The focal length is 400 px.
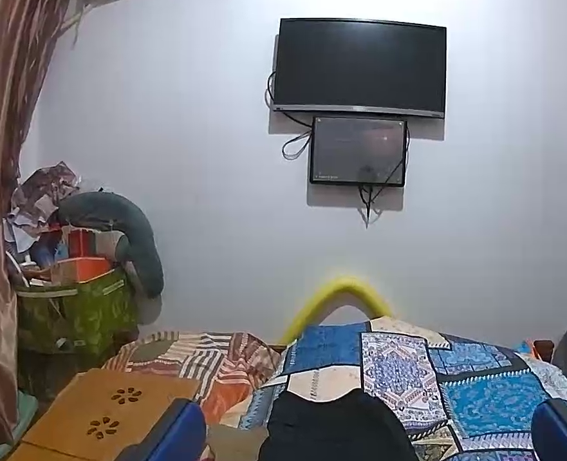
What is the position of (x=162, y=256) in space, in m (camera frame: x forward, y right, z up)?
(1.831, -0.580, -0.107)

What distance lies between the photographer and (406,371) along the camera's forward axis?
811mm

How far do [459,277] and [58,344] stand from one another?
181.6 cm

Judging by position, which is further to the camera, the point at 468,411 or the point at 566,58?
the point at 566,58

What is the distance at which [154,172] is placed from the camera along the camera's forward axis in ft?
5.917

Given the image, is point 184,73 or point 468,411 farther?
point 184,73

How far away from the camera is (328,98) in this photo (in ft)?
5.259

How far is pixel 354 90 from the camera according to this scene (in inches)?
62.38

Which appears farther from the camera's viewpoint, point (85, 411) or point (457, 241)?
point (457, 241)

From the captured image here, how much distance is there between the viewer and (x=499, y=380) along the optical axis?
0.721m

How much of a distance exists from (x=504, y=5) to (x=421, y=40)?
1.733ft

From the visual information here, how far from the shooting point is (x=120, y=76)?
70.45 inches

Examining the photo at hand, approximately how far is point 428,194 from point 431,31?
748 millimetres

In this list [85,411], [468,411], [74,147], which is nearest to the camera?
[468,411]

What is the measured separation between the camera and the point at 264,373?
110.8 cm

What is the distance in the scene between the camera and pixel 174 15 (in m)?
1.727

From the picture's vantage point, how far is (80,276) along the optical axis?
1436 millimetres

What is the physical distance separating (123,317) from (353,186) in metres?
1.181

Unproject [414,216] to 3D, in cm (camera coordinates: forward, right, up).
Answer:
(167.4, 56.7, 7.1)

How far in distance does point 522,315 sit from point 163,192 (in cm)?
182.3

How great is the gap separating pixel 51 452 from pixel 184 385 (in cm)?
38.3

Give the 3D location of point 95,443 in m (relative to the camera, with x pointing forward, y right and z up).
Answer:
(0.644, -0.400, -0.394)

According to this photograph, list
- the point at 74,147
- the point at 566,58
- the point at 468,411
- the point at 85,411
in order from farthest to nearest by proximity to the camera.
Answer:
the point at 74,147 → the point at 566,58 → the point at 85,411 → the point at 468,411
